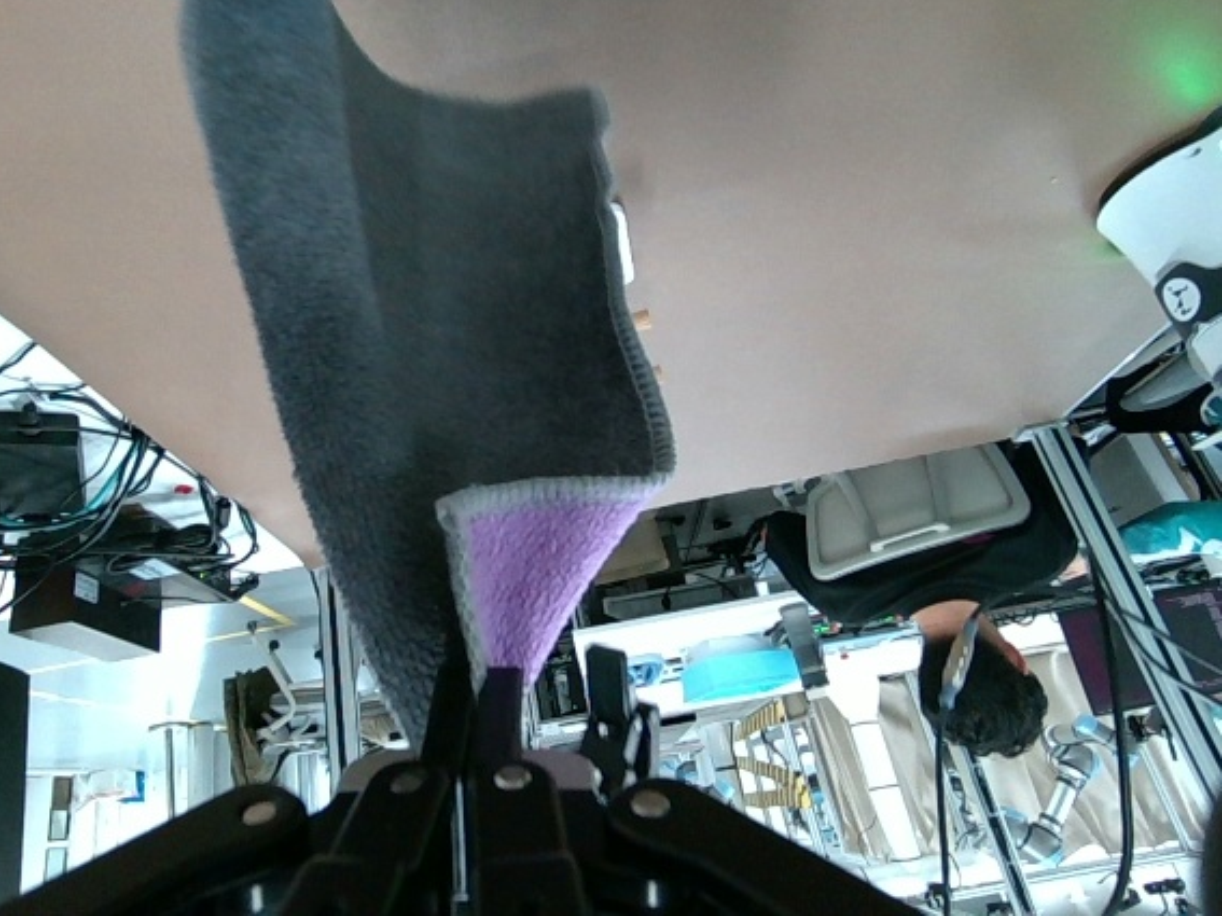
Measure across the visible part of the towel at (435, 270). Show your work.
Real size: about 9.8 cm
Edge pixels: (254, 320), (612, 222)
Size in pixels = sqrt((612 - 254)^2 + (320 - 222)^2) = 371 px
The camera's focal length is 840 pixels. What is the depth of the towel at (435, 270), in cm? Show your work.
Depth = focal length * real size / size in pixels = 840 * 9.8 / 371 = 22.2 cm
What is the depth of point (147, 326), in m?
0.68
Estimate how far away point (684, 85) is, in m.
0.55
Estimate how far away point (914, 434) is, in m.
1.14
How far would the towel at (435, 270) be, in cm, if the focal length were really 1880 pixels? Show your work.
Depth = focal length * real size / size in pixels = 1880 * 9.8 / 371 = 49.7 cm
